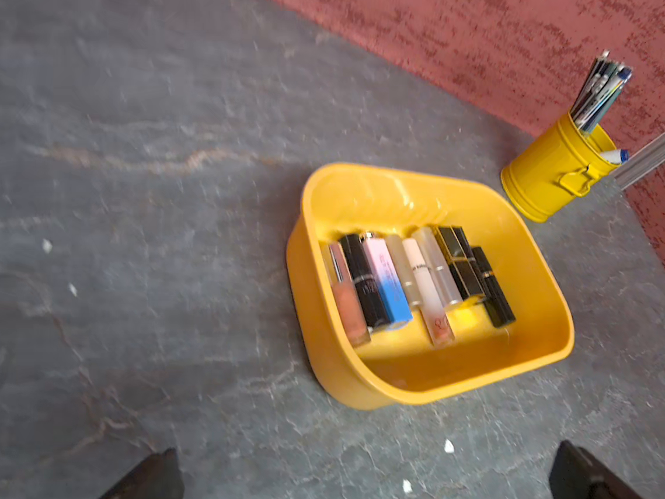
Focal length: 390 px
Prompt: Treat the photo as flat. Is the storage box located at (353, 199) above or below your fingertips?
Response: above

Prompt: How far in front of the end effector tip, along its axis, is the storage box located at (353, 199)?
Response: 23.7 cm

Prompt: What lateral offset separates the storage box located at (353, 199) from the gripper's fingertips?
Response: left 1.0 cm

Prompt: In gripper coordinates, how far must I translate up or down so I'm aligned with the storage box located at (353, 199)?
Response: down 2.4 cm

